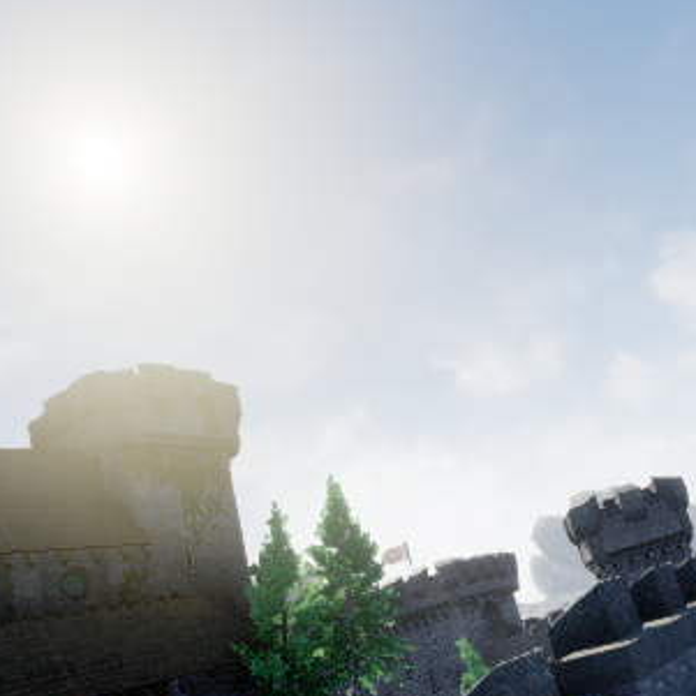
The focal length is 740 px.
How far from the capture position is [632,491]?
40.9 meters

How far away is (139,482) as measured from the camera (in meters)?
35.9

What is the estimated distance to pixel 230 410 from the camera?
4113cm

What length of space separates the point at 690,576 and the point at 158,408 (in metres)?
27.7

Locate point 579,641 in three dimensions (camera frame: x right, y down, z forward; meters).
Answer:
(4.00, 5.07, 11.92)

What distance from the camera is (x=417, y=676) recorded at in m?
56.6

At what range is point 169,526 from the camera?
3599cm

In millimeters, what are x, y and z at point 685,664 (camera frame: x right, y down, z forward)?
(5810, 5462, 11635)

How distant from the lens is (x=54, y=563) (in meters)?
31.2

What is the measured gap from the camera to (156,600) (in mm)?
33692

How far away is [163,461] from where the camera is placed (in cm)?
3739

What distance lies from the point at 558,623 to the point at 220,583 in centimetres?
2702

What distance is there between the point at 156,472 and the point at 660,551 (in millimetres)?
28049

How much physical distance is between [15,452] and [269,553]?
42.1 ft

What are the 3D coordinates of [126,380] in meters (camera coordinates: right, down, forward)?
(-10.10, 1.73, 36.82)

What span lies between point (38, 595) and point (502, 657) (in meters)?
36.4

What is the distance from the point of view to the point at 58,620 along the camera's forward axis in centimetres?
2861
